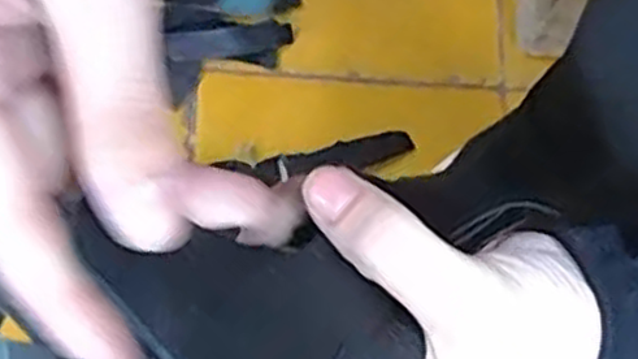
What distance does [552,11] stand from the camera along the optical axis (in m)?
0.55

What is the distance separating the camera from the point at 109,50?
0.16 meters

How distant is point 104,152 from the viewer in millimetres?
165

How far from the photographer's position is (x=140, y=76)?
164 mm

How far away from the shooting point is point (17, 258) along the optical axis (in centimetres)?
16.6

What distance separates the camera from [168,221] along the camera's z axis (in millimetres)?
169

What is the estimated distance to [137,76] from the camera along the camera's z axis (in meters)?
0.16

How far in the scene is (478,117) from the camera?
1.960ft
